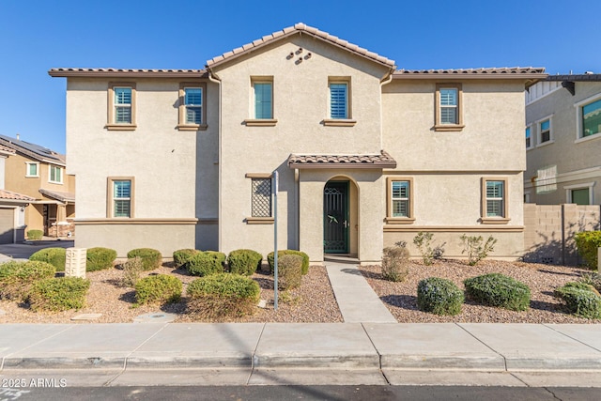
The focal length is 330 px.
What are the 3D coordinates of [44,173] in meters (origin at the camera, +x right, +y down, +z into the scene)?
(-20.14, -2.14, 25.92)

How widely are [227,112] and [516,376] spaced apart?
9958 millimetres

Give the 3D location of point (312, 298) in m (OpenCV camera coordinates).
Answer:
(0.27, 2.24, 7.55)

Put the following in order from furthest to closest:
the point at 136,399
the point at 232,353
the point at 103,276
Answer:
1. the point at 103,276
2. the point at 232,353
3. the point at 136,399

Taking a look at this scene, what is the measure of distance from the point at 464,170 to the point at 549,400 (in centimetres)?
913

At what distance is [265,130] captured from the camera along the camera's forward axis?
1102cm

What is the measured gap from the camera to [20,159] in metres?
25.2

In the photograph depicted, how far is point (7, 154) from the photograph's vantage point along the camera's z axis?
2405 cm

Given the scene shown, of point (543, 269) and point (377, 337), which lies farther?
point (543, 269)

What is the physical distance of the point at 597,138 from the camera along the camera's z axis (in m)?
13.2

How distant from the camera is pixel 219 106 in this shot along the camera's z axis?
11.2 metres

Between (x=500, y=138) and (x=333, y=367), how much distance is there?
10.9m

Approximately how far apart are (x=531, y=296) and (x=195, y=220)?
32.9ft

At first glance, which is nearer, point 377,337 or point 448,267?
point 377,337

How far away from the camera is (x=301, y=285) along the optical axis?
8.49 meters

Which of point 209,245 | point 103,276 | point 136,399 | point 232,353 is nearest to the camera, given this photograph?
point 136,399

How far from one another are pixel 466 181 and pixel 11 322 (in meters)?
13.1

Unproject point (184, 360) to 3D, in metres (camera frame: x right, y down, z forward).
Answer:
(-1.67, 2.30, 4.74)

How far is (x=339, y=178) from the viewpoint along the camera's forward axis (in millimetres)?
11703

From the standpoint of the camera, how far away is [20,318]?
6.43m

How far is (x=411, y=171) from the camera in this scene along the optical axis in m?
12.0

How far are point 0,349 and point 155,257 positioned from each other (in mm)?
5576

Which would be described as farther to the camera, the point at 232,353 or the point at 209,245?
the point at 209,245
